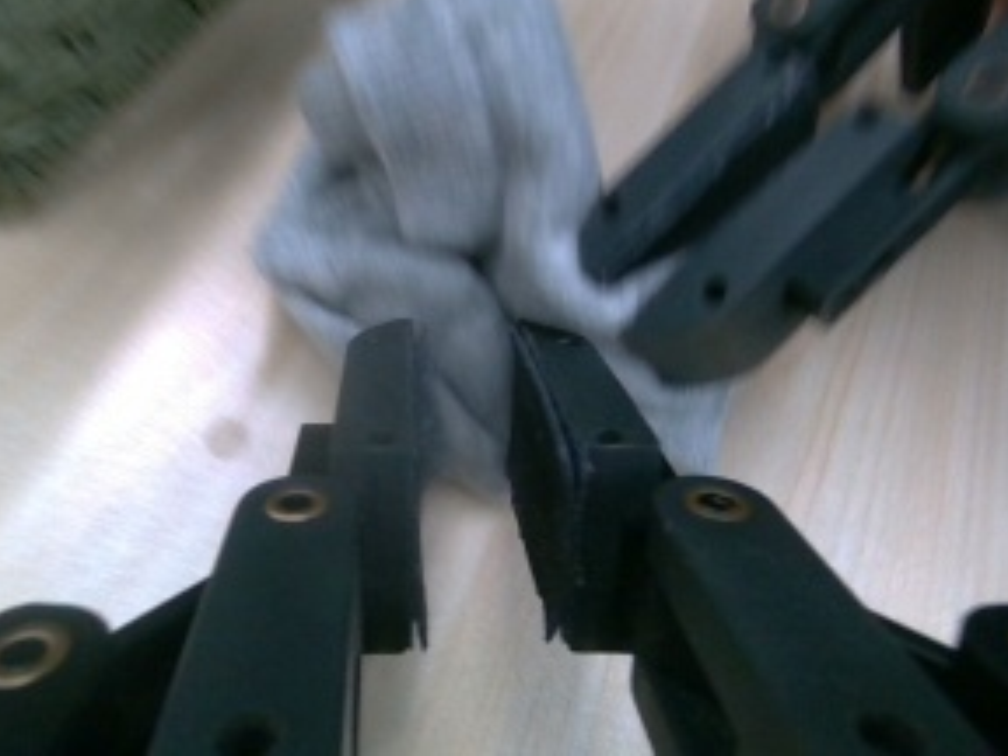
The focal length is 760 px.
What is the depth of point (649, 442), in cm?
7.0
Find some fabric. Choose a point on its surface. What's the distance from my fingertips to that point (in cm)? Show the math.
Where the fingertips would meet: at (457, 386), depth ≈ 11.4 cm
Fabric: at (446, 187), depth ≈ 8.7 cm
Forward = object depth - fingertip depth = 8.7 - 11.4 = -2.7 cm
Right of the fingertips ≈ -0.4 cm
Down from the fingertips ≈ -2.4 cm
Total distance = √(forward² + right² + down²) = √((-2.7)² + (-0.4)² + (-2.4)²) = 3.6 cm
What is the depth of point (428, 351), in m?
0.096
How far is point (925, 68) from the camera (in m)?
0.124
